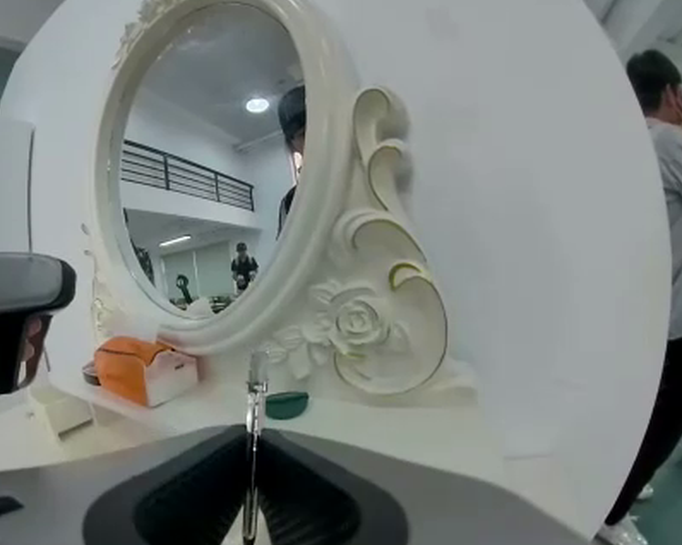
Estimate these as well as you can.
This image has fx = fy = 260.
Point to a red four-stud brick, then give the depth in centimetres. I don't see any red four-stud brick in this image.
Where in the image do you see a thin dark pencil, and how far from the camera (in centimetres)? I'd need a view that shows the thin dark pencil, and this one doesn't.
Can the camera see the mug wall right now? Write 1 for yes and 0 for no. 0
